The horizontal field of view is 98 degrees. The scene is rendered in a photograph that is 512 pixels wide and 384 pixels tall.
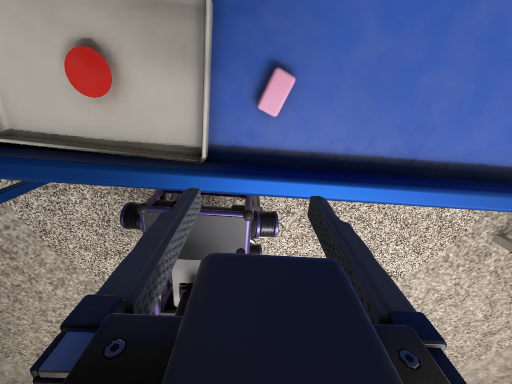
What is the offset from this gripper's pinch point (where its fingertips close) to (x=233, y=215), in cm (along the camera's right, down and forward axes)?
(-6.5, 6.1, 48.2)

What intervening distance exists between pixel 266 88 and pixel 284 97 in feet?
0.076

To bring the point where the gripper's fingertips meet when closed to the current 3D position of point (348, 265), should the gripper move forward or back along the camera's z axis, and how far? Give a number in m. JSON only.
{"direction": "back", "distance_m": 0.068}

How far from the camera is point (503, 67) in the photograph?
268 mm

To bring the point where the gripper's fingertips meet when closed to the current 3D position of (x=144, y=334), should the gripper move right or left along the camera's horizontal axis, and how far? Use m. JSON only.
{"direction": "left", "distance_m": 0.026}

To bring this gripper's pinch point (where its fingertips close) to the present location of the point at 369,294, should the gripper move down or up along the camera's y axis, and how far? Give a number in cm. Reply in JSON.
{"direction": "down", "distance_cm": 3.1}

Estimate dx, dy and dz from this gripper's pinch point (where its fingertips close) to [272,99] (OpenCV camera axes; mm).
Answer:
(20, -116, 94)

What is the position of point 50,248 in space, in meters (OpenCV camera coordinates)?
(-1.239, 0.341, 1.352)

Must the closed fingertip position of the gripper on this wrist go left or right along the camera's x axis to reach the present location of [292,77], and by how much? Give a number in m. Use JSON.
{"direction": "right", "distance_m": 0.042}

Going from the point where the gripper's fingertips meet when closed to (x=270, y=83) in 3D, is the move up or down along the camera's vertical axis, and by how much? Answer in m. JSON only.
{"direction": "up", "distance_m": 0.132}

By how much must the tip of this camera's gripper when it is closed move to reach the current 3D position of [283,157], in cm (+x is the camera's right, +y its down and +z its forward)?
(3.8, -5.5, 14.0)

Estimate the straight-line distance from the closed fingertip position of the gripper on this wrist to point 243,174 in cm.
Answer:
11.1

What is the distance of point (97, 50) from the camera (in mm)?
252

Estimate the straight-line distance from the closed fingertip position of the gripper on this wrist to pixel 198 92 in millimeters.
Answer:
177

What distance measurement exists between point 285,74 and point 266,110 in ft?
0.143

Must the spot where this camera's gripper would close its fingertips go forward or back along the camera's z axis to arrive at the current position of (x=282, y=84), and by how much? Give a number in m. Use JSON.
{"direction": "forward", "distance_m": 0.088}

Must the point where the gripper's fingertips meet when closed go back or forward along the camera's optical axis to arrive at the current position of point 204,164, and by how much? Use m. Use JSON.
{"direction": "forward", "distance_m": 0.127}

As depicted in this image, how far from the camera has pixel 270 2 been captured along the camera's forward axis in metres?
0.241

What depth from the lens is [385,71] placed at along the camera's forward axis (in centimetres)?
26.9

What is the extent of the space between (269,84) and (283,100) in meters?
0.024
